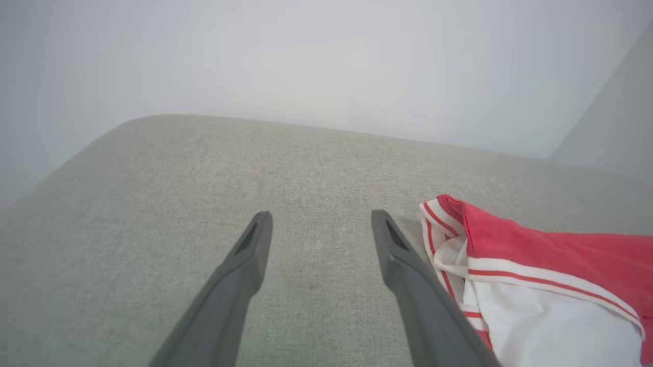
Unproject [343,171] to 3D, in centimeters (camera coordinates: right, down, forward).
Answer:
(2.3, -0.6, 31.2)

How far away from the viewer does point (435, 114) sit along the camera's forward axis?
0.618m

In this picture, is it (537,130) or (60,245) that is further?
(537,130)

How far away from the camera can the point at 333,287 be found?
195 mm

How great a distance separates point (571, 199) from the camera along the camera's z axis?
31.4 centimetres

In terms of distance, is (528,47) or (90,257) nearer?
(90,257)

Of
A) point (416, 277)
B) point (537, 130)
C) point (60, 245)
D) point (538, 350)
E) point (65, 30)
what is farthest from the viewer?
point (537, 130)

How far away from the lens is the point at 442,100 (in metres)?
0.596

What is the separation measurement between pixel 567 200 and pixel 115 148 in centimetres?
59.6

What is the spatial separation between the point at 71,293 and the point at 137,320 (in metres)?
0.058

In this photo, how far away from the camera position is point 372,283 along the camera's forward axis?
7.92 inches

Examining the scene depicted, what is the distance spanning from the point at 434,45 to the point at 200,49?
49.5 centimetres

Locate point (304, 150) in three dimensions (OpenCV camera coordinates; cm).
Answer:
(-2.8, -3.6, 34.5)

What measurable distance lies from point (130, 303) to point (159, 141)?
0.770 feet

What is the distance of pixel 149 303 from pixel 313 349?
11.9cm

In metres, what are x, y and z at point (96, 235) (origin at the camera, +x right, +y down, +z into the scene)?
(-0.199, 0.052, 0.209)

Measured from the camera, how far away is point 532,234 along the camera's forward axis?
203mm

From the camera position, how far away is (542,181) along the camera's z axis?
1.107ft

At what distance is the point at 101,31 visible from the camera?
48.9 centimetres

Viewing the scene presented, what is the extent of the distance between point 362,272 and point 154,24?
606mm

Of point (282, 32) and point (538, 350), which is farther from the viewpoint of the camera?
point (282, 32)

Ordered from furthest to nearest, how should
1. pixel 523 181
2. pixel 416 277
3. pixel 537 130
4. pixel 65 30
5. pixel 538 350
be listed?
pixel 537 130 > pixel 65 30 > pixel 523 181 > pixel 538 350 > pixel 416 277

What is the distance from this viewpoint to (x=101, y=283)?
0.177m
